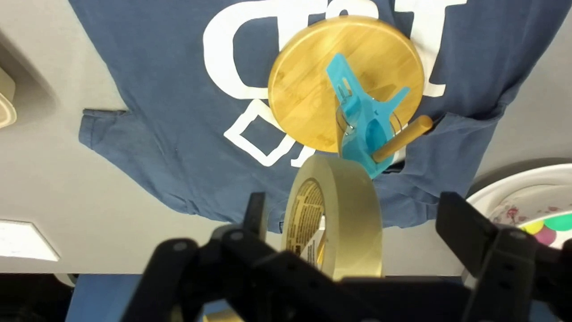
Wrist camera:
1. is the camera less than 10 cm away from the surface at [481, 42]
No
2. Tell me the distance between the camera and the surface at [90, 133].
41.2 cm
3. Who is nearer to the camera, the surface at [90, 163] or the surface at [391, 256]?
The surface at [90, 163]
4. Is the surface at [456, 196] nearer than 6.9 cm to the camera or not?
No
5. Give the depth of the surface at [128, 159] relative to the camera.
45.1 cm
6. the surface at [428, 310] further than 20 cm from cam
No
